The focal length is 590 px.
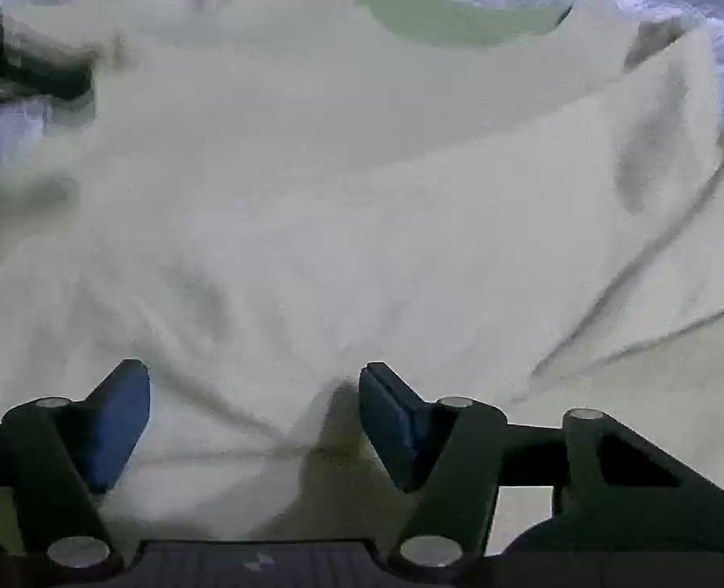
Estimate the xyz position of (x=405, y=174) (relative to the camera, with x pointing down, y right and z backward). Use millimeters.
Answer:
(-54, 21, -267)

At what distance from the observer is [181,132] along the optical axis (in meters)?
0.30

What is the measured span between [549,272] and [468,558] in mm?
185

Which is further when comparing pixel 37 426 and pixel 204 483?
pixel 204 483

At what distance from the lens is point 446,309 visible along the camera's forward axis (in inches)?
8.77

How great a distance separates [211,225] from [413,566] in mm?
214

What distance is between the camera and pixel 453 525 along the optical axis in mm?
67

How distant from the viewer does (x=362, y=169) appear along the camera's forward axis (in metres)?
0.27

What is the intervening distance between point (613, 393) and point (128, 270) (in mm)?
199

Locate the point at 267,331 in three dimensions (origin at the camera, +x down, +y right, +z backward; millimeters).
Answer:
(14, -35, -220)

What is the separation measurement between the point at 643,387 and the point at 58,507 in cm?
19.4

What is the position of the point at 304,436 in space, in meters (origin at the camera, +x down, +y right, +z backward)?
(0.047, -0.018, -0.193)

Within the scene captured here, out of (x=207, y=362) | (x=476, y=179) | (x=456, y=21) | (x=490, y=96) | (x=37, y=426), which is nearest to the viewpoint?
(x=37, y=426)

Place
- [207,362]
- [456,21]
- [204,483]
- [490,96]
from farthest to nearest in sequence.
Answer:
[456,21]
[490,96]
[207,362]
[204,483]

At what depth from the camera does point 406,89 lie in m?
0.31

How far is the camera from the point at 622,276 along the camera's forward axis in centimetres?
22.8

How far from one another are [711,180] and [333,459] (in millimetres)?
224

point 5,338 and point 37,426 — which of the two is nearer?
point 37,426

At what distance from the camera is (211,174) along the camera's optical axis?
0.902 ft

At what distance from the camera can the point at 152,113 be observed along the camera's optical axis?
0.31 meters

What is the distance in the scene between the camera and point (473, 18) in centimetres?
35.8

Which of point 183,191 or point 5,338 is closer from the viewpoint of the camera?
point 5,338

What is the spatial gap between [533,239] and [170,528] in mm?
177
